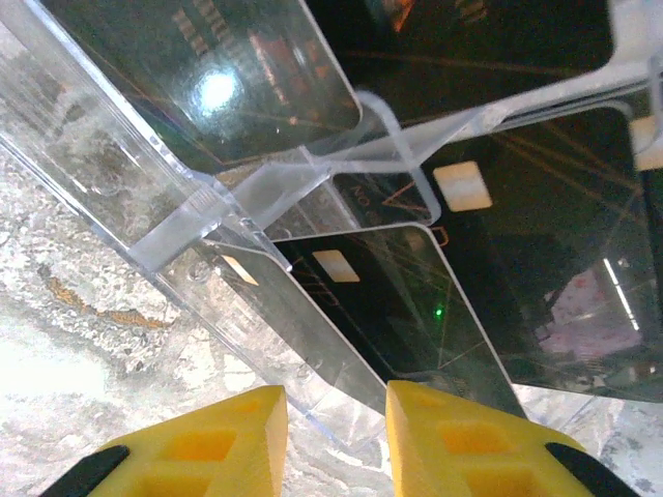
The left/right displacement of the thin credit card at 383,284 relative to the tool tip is one centimetre to the right.
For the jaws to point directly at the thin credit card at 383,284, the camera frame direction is up.
